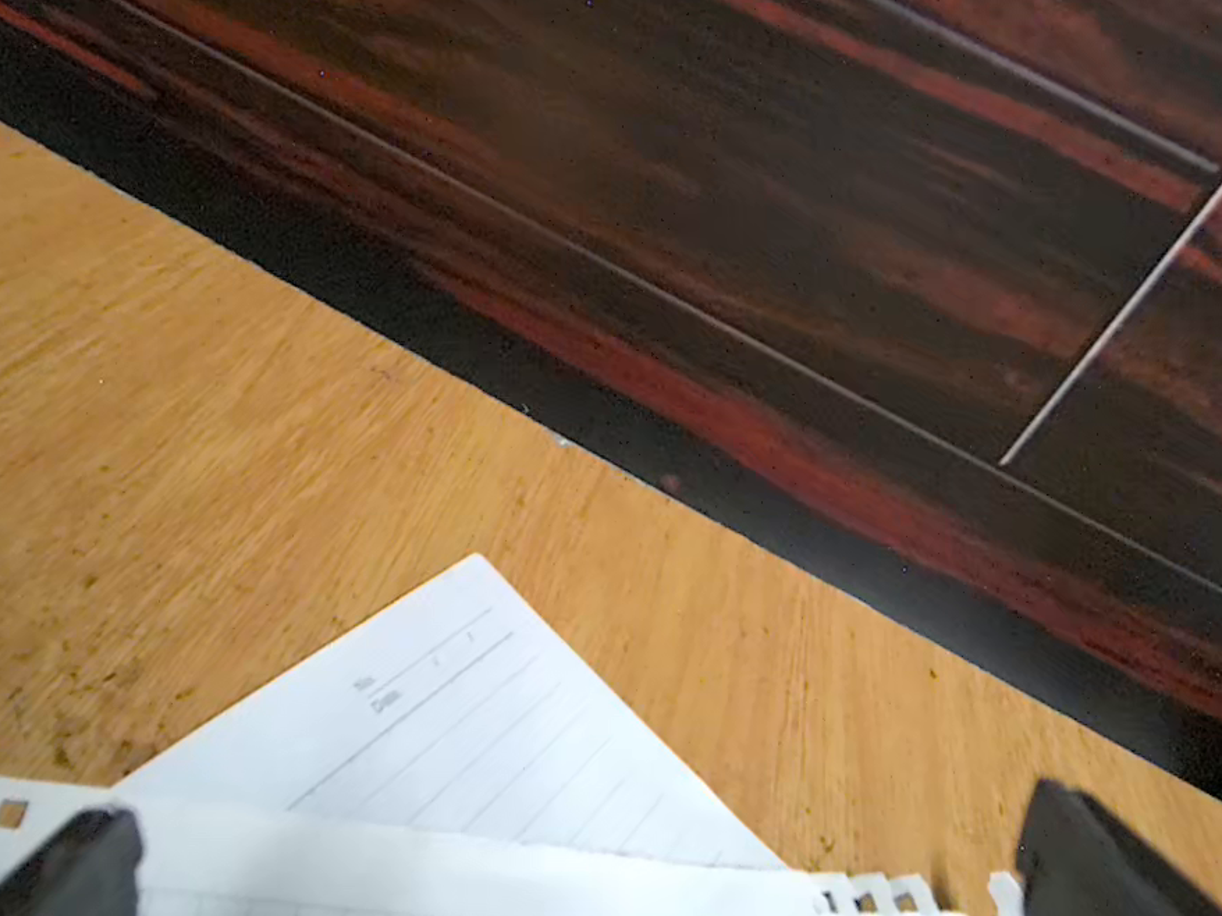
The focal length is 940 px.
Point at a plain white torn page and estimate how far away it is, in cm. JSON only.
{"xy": [447, 723], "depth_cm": 20.3}
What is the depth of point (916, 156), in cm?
29.3
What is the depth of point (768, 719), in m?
0.243
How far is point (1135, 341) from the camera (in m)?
0.298
